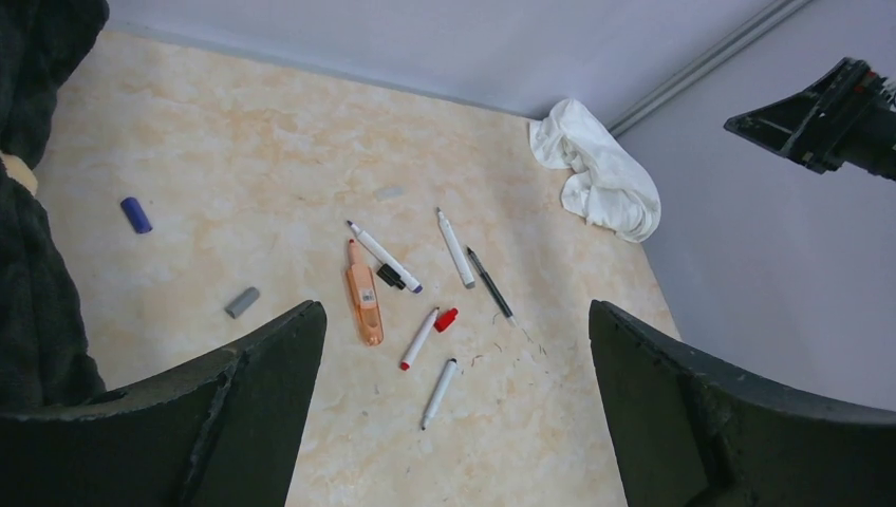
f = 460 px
Operator: Would a rightward swipe starting at the thin black pen at pixel x=490, y=285, as seen by the camera, head toward the grey cap at pixel x=242, y=303?
Robot: No.
Operator: To slide the grey-tipped pen at pixel x=456, y=248 toward the grey cap at pixel x=242, y=303, which way should I push it, right or left, from the camera's view?
Robot: Left.
Operator: If a left-to-right scan line sweeps across the photo, does it pass the gripper after or before the thin black pen at pixel x=490, y=285?
Robot: Before.
